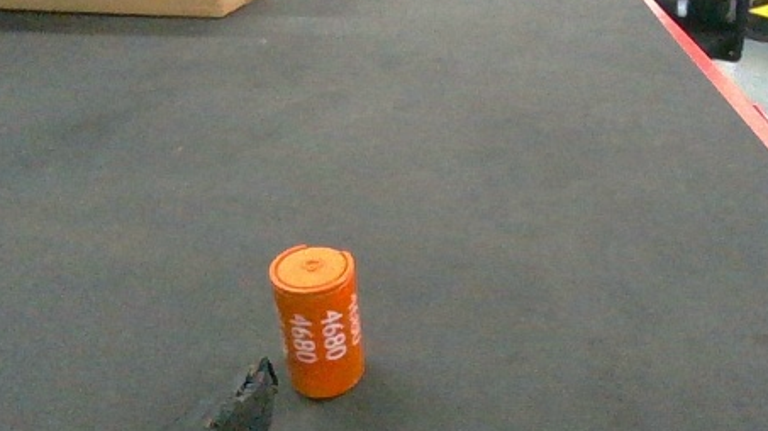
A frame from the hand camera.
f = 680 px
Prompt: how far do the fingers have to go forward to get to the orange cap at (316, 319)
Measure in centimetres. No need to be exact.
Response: roughly 22 centimetres

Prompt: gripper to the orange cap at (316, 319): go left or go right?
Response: left

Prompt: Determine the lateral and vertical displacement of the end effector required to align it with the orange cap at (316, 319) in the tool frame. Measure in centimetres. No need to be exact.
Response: 9 centimetres to the left; 16 centimetres down

